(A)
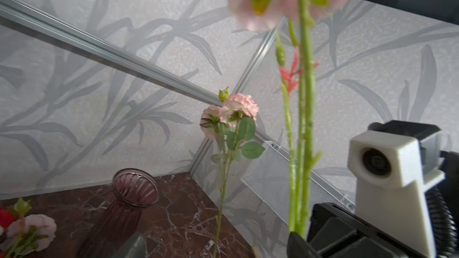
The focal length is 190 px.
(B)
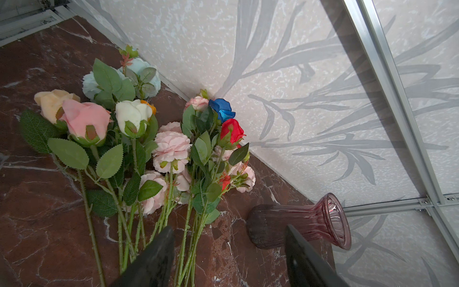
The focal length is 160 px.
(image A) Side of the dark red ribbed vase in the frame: left.
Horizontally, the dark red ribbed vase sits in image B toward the right.
